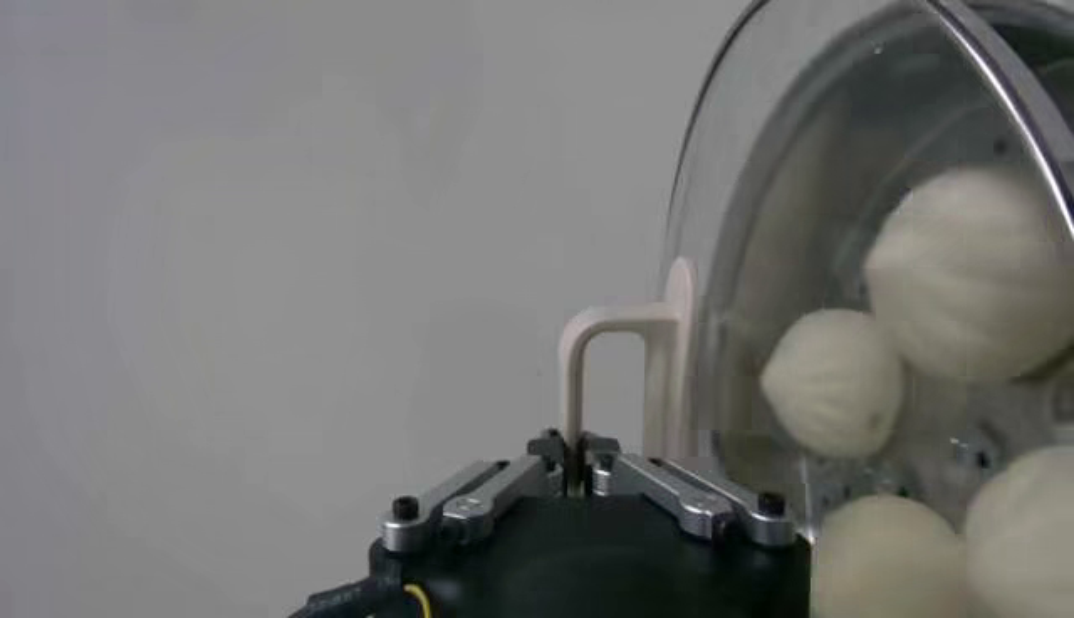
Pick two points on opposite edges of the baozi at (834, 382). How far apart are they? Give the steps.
True size ≈ 7.2 cm
Edge pixels: (794, 324), (879, 447)
Apparent size = √((879 - 794)² + (447 - 324)²) = 150 px
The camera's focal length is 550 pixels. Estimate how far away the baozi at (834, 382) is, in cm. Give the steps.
Depth = focal length × true size / apparent size = 550 × 7.2 / 150 = 26.4 cm
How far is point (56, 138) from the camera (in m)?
0.485
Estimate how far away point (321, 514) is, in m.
0.552
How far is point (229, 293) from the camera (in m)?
0.510
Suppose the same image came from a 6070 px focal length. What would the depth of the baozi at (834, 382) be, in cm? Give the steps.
Depth = focal length × true size / apparent size = 6070 × 7.2 / 150 = 291.4 cm
